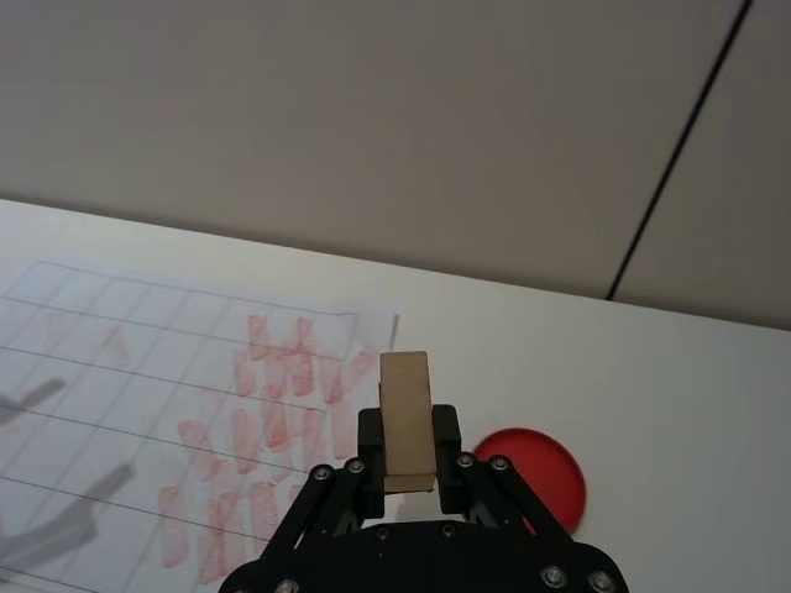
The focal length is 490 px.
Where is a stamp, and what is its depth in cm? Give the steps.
Position in the image: (404, 416)
Edges: (402, 352), (411, 492)
Size in the image = √((411 - 402)² + (492 - 352)²) = 140 px
True size ≈ 4.7 cm
Distance from the camera = focal length · true size / size in the image = 490 · 4.7 / 140 = 16.4 cm
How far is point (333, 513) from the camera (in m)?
0.13
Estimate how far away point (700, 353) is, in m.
0.35
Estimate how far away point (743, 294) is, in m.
0.37
